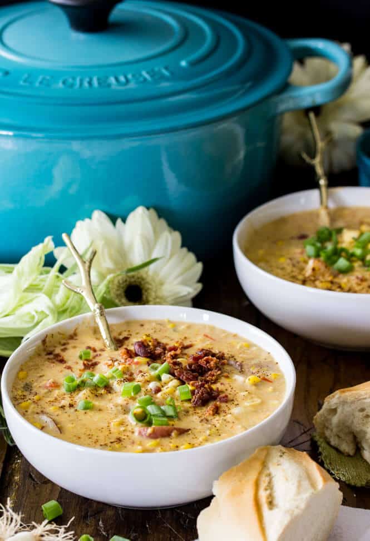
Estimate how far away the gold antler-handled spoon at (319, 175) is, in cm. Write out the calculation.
Edges: (310, 110), (320, 224)
True size across the view ≈ 8.3 cm
Size in the image = √((320 - 310)² + (224 - 110)²) = 114 px
Focal length ≈ 1430 px
Distance = focal length · true size / size in the image = 1430 · 8.3 / 114 = 104.1 cm
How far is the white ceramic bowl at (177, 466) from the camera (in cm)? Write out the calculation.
Edges: (1, 398), (294, 398)
True size across the view ≈ 16.1 cm
Size in the image = 294 - 1 = 293 px
Distance = focal length · true size / size in the image = 1430 · 16.1 / 293 = 78.6 cm
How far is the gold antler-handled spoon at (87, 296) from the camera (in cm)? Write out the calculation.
Edges: (63, 233), (114, 349)
True size across the view ≈ 8.0 cm
Size in the image = √((114 - 63)² + (349 - 233)²) = 127 px
Distance = focal length · true size / size in the image = 1430 · 8.0 / 127 = 90.1 cm
